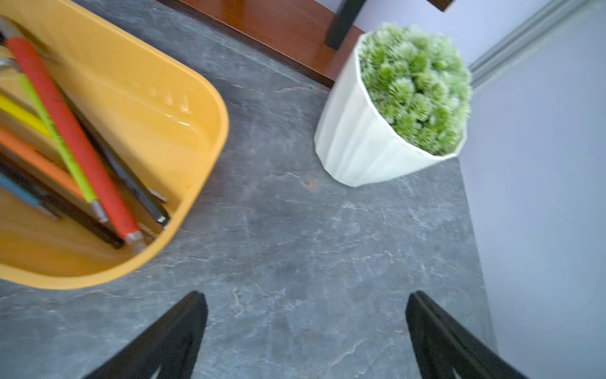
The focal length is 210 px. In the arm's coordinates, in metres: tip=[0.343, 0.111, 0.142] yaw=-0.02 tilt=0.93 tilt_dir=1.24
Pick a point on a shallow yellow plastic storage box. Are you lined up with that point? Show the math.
Shallow yellow plastic storage box: at (154, 108)
Where the gripper would land if lowered vertically: (254, 292)
Offset right in the image ≈ -0.120 m
Offset up in the image ≈ 0.161 m
Image right, in the arm's axes = (cos(yaw), sin(yaw)) = (cos(-0.02), sin(-0.02)) = (1.000, -0.020)
Image up, in the arm's axes = (-sin(yaw), cos(yaw)) = (0.020, 1.000)
Move = offset right * image right + offset up * image up = -0.120 * (1.000, -0.020) + 0.161 * (0.020, 1.000) = (-0.117, 0.163) m
Target = tip + move = (0.343, 0.111) + (-0.117, 0.163) = (0.226, 0.274) m
Length of the move = sqrt((-0.117)^2 + 0.163^2) = 0.201 m
Lined up (within 0.02 m)? 0.201 >= 0.02, so no
